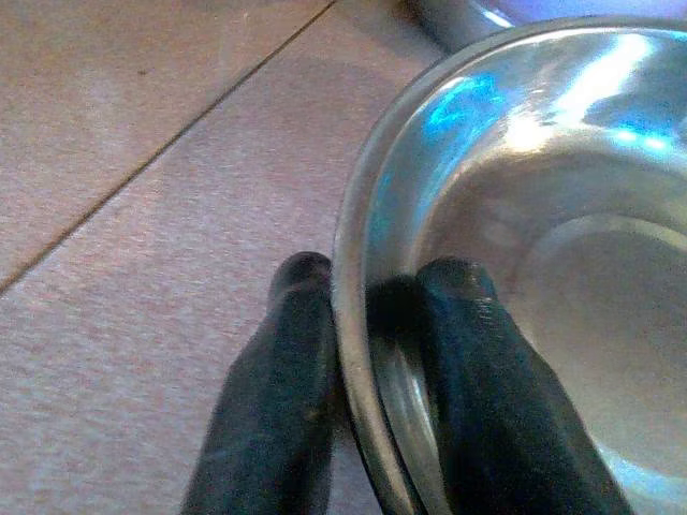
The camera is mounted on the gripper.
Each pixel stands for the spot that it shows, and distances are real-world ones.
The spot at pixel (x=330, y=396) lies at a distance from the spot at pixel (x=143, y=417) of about 4.7cm.
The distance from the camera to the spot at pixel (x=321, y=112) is 15.1cm.
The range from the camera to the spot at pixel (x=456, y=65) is 10.5cm.
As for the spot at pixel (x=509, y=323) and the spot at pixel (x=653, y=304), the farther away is the spot at pixel (x=653, y=304).
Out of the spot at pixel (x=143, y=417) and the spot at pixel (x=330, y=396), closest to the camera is the spot at pixel (x=330, y=396).
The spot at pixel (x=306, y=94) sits 15.4cm from the camera.
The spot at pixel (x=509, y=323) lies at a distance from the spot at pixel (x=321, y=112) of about 10.8cm.
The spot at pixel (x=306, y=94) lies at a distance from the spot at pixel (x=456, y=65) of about 6.6cm.
